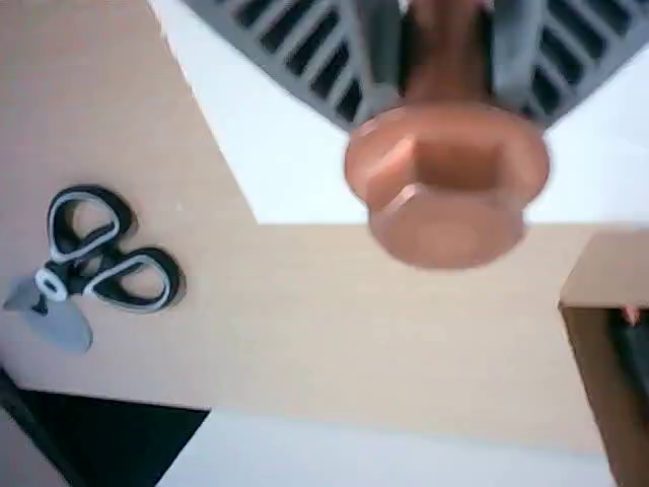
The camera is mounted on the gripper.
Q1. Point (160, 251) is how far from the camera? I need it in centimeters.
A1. about 39.8 centimeters

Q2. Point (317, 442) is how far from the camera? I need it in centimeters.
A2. about 41.7 centimeters

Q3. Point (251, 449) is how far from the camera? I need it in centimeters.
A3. about 42.2 centimeters

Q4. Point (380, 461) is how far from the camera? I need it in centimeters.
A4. about 40.1 centimeters

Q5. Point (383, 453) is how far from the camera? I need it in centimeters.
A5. about 40.3 centimeters

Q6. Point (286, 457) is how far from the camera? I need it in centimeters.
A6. about 41.4 centimeters

